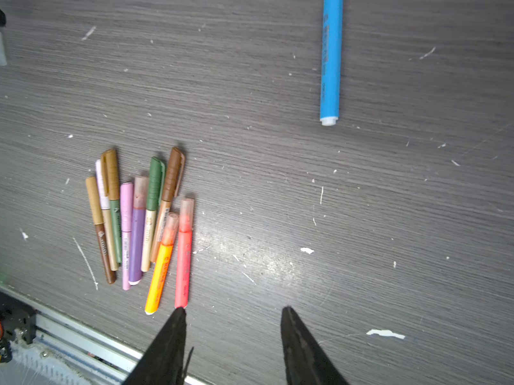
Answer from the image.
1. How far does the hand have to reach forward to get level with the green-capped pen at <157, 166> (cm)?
17.3 cm along the approach axis.
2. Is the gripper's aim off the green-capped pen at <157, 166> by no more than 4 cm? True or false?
False
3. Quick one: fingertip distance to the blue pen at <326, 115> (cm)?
17.0 cm from the fingertips.
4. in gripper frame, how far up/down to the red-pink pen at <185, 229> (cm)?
The gripper should go 5.8 cm down.
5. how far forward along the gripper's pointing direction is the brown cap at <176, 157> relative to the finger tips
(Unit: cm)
16.8 cm forward.
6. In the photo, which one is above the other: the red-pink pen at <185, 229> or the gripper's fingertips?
In the photo, the red-pink pen at <185, 229> is above the gripper's fingertips.
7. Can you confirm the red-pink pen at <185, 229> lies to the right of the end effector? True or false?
False
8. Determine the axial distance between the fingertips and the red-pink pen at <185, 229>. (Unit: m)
That'd be 0.144 m.
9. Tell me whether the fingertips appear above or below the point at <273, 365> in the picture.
In the picture, the fingertips are above the point at <273, 365>.
